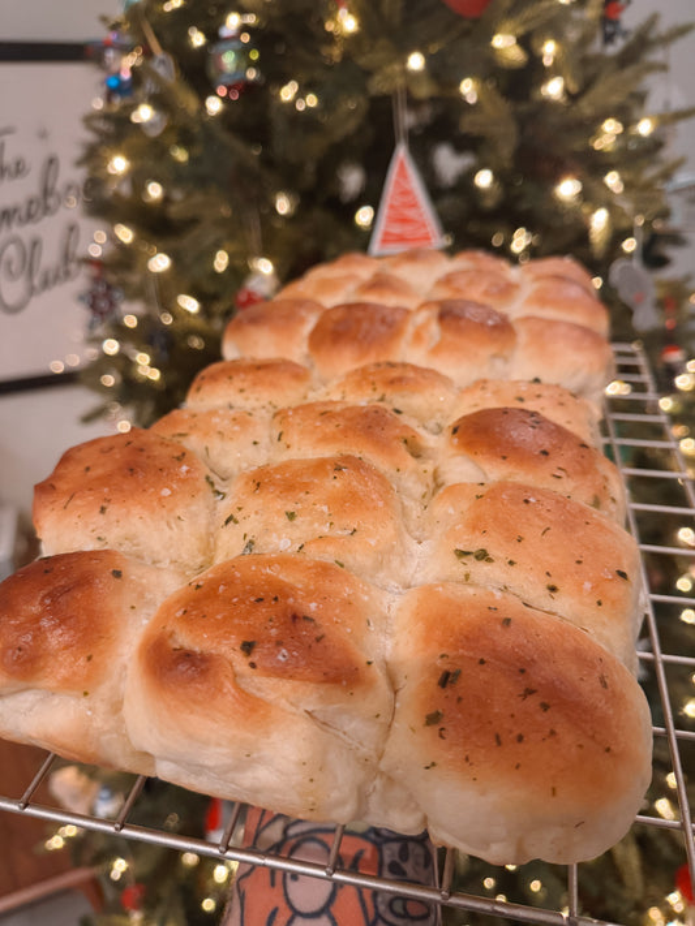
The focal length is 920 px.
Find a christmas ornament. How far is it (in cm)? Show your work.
Location: (404, 210)
Endpoints: (403, 142), (404, 249)
Size in the image = sqrt((404 - 403)^2 + (249 - 142)^2) = 107 px
Actual size: about 9.4 cm
Distance = focal length * actual size / size in the image = 920 * 9.4 / 107 = 80.8 cm
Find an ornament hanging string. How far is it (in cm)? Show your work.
Location: (400, 115)
Endpoints: (399, 84), (402, 143)
Size in the image = sqrt((402 - 399)^2 + (143 - 84)^2) = 59 px
Actual size: about 5.2 cm
Distance = focal length * actual size / size in the image = 920 * 5.2 / 59 = 81.1 cm
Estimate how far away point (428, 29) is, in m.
0.752
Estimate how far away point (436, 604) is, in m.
0.472
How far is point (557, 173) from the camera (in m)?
0.863
